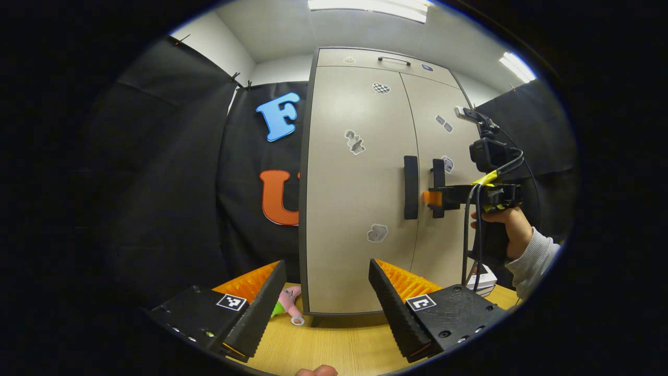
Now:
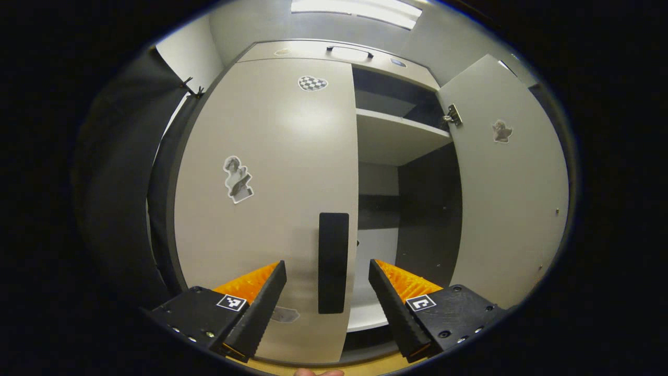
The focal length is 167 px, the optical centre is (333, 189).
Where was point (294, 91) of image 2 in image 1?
[372, 94]
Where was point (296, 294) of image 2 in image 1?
[387, 214]
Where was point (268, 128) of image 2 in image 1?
[365, 118]
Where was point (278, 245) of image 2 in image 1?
[380, 181]
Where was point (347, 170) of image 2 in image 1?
[410, 142]
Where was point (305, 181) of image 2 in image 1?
[391, 147]
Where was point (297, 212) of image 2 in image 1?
[389, 163]
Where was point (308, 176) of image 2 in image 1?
[392, 145]
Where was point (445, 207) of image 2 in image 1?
hidden
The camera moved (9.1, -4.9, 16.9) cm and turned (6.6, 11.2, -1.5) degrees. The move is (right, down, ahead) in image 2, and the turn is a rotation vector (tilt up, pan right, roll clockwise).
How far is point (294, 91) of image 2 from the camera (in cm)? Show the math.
Same point in image 1: (372, 94)
Lens distortion: too large to triangulate
Depth by eye ≈ 20.7 cm
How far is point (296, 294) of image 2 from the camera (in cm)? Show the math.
Same point in image 1: (387, 214)
Lens distortion: too large to triangulate
Depth by eye ≈ 16.6 cm
